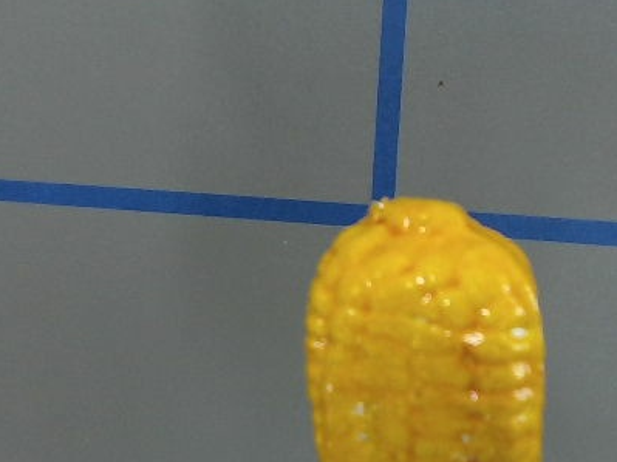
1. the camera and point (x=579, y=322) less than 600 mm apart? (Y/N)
Y
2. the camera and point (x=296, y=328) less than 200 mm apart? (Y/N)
N
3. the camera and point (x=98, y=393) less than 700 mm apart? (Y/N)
Y
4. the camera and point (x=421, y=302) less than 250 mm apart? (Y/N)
Y
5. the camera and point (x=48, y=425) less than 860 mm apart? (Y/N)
Y
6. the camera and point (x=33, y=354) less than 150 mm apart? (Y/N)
N
